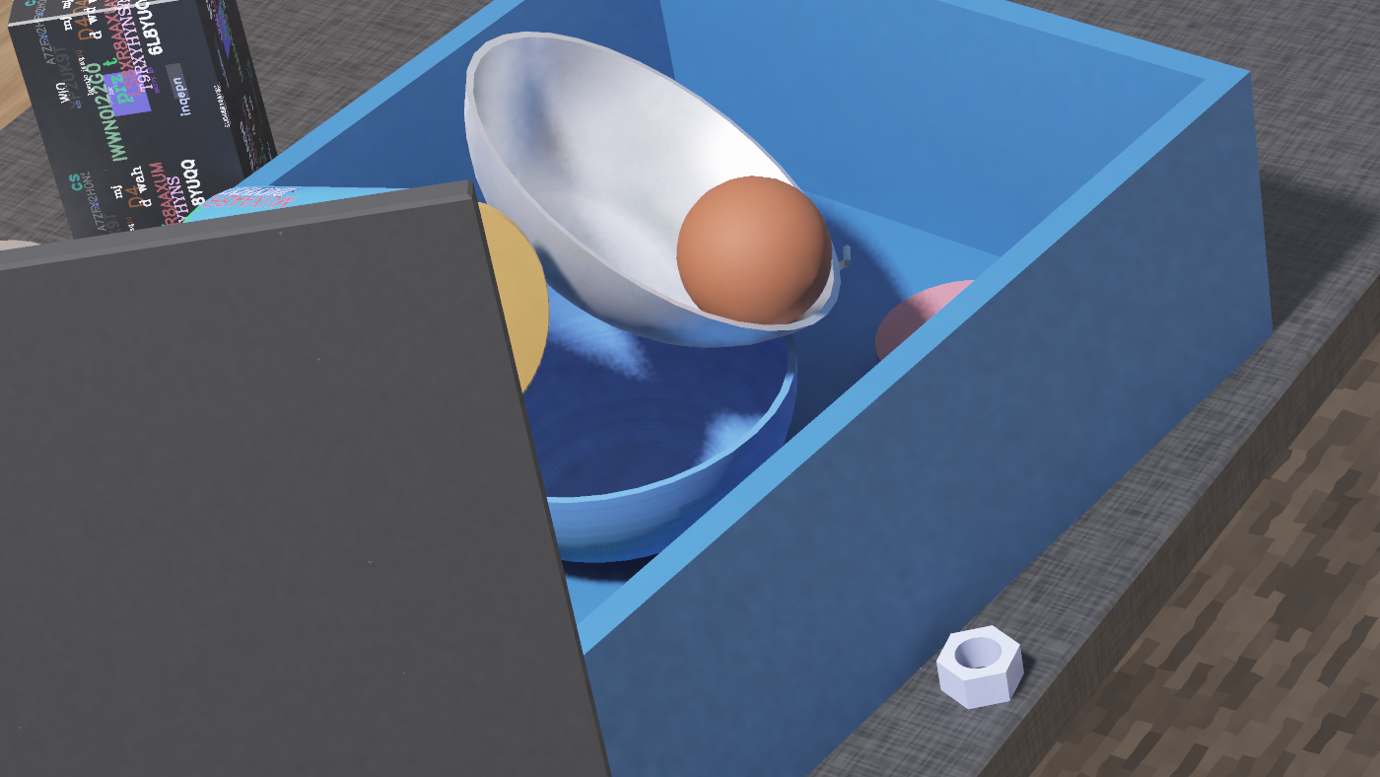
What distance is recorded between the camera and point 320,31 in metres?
1.77

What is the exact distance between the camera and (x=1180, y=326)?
141.6 centimetres

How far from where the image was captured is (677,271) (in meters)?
1.44

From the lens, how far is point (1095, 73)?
56.63 inches

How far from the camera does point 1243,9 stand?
5.443 feet

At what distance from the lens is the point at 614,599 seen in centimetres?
121.6

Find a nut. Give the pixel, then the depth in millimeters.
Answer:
[976,655], 1341 millimeters

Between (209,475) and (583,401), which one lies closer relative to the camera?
(209,475)

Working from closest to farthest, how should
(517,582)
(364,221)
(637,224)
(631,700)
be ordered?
(364,221)
(517,582)
(631,700)
(637,224)

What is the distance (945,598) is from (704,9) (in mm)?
332

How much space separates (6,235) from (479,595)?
75.7 cm

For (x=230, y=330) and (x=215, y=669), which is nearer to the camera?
(x=230, y=330)

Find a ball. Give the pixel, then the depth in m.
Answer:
(754, 251), 1.368 m

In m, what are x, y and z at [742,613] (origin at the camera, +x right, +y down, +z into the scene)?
(0.017, 0.074, 1.256)

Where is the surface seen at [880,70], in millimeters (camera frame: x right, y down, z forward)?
(76, -126, 1520)

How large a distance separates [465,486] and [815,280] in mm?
451

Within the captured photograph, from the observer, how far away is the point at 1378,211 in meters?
1.52

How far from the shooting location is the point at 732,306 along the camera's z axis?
137.8 cm

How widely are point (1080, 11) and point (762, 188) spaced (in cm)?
34.5
